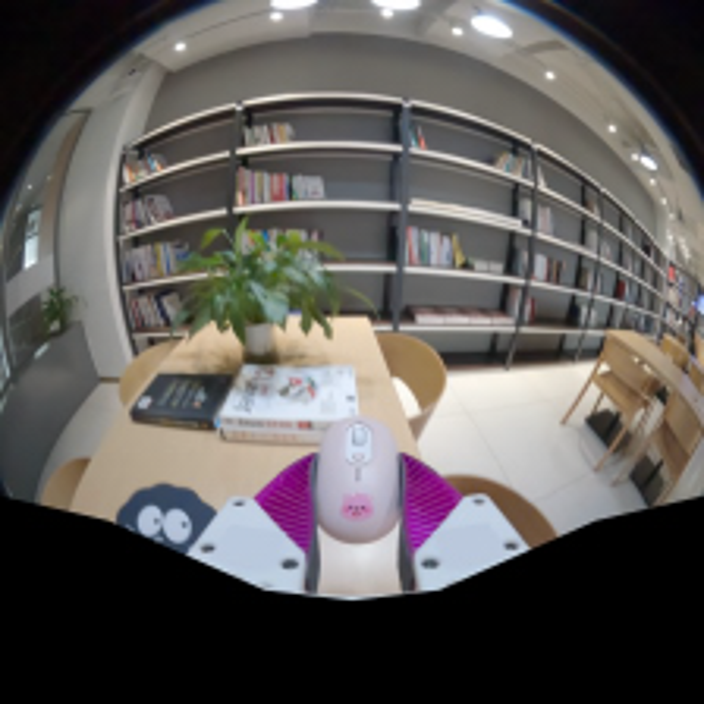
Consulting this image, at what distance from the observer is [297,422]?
0.479 metres

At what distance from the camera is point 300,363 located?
2.506 feet

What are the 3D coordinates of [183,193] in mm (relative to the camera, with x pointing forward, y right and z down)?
(1597, -1346, -1259)

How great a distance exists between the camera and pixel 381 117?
4.918ft

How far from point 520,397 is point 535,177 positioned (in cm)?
180.7

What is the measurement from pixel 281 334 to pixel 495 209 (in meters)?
2.073

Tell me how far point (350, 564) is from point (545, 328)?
2602mm

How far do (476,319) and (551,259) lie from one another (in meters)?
1.023

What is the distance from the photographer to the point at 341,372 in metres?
0.627

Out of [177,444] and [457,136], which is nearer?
[177,444]

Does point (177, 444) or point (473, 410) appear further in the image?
point (473, 410)

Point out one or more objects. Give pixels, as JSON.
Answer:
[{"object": "potted plant", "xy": [265, 284]}, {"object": "white mouse", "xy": [356, 488]}]

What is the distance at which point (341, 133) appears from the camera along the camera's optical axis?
1.550m

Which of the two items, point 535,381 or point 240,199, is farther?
point 535,381

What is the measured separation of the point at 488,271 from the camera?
76.46 inches

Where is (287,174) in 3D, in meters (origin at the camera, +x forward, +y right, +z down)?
(1.554, -0.443, -1.203)

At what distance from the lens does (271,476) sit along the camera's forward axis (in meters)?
0.418

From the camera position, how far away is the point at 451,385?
6.822 ft
